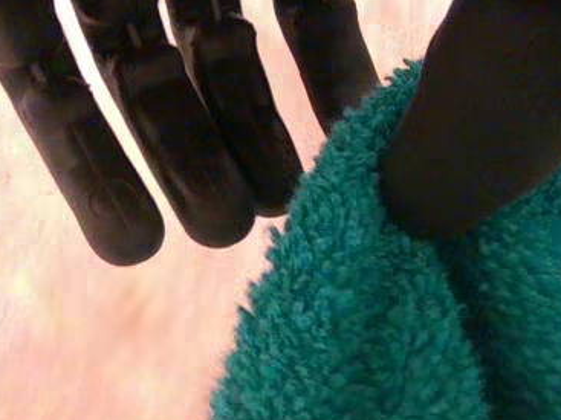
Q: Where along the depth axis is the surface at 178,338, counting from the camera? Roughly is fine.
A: 21 inches
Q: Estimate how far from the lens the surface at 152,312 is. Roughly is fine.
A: 21 inches
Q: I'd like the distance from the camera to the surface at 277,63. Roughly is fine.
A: 24 inches
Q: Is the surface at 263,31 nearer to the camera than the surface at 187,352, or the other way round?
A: The surface at 187,352
